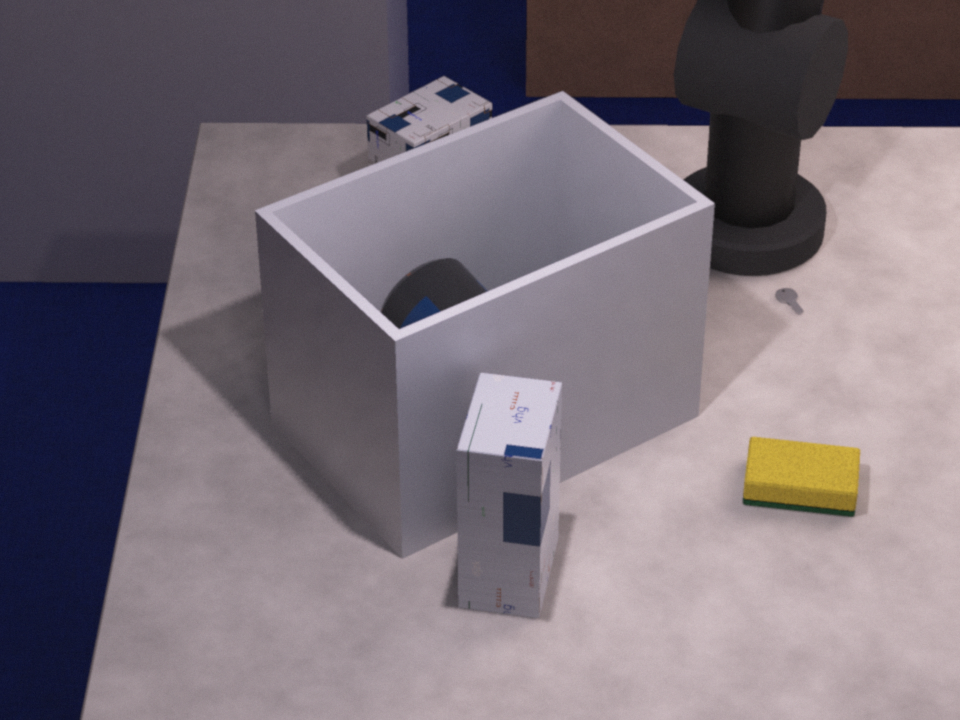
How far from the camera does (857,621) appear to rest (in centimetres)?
175.9

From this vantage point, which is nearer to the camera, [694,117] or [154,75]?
[154,75]

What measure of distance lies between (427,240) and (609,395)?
8.10 inches

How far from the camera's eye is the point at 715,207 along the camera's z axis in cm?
210.3

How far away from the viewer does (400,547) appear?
71.17 inches

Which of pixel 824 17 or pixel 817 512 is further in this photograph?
pixel 824 17

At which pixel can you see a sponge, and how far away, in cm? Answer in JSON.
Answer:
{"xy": [802, 476], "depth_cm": 184.8}

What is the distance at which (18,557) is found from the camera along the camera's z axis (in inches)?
115.65

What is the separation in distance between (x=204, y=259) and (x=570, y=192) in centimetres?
36.9

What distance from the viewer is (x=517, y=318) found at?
1741 mm

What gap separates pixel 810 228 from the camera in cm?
209.6

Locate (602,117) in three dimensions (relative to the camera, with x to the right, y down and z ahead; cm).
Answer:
(19.8, -39.3, 372.7)

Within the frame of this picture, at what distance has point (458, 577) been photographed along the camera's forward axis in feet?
5.742

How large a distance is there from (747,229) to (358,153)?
0.405 m

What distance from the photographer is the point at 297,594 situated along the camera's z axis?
5.849ft

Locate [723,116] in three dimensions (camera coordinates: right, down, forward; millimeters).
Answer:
(216, -216, 2039)

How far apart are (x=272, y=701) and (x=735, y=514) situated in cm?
41.1

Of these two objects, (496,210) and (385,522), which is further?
(496,210)
